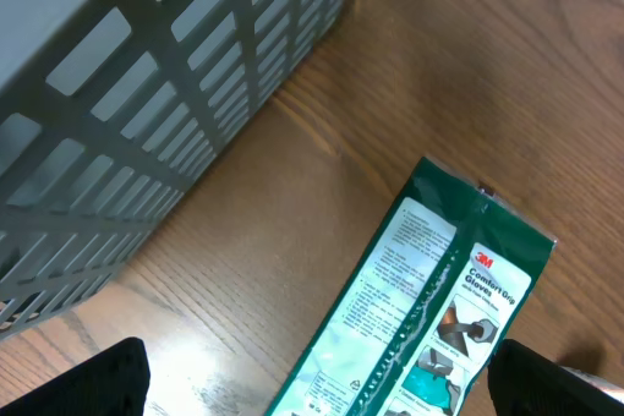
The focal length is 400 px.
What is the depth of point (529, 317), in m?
0.341
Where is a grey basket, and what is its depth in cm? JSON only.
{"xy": [77, 141], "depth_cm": 12.3}
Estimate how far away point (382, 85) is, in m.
0.354
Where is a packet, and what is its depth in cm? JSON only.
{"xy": [453, 261], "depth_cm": 33.1}
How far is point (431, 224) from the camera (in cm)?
33.7
